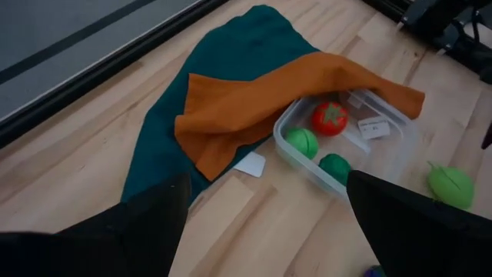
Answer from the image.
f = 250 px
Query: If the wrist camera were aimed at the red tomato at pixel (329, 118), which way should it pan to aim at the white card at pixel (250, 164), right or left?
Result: left
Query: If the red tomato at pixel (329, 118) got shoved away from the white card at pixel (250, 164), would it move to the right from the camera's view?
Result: yes
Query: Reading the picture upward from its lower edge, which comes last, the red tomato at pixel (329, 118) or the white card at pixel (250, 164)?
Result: the red tomato
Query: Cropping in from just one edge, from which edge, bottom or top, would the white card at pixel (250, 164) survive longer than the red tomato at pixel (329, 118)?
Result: top
